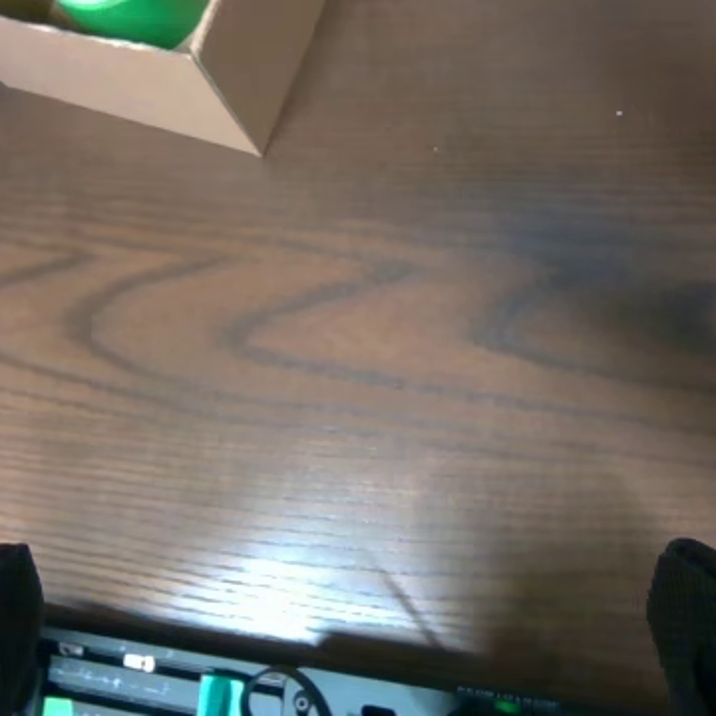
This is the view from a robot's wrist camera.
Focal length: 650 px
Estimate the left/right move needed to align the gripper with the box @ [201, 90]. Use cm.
left 6.8 centimetres
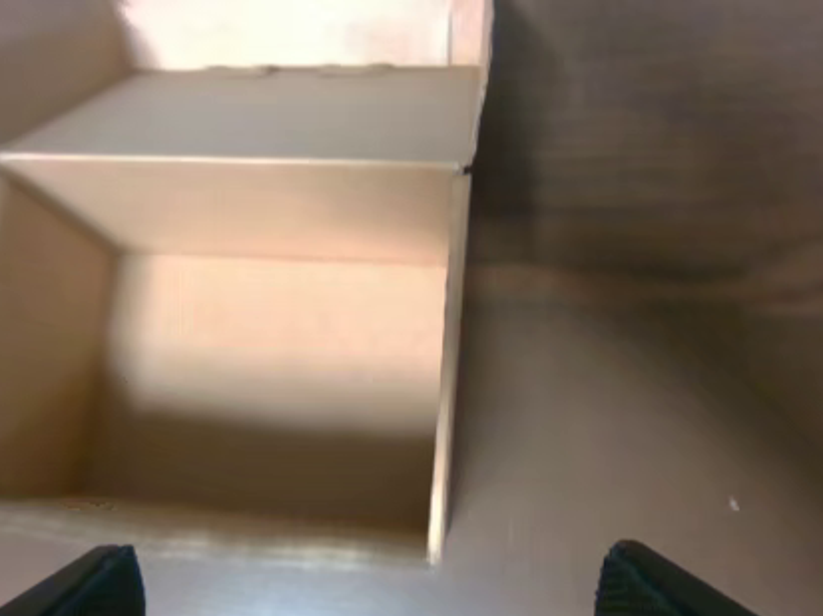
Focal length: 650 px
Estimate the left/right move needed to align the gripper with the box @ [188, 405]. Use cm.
left 9.4 centimetres
